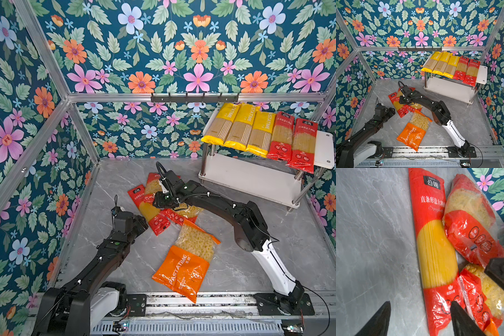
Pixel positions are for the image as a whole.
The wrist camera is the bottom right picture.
camera image wise should i go up or down to be aiming at the red spaghetti pack @ (435, 255)
1. down
2. up
-> 2
Could you estimate how far the red spaghetti pack @ (435, 255) is from the camera?
1. 32.5 centimetres
2. 4.1 centimetres
3. 16.3 centimetres
4. 8.2 centimetres
-> 3
lateral offset of the red spaghetti pack @ (435, 255) from the gripper fingers?
1. left by 2.5 centimetres
2. right by 2.5 centimetres
-> 2
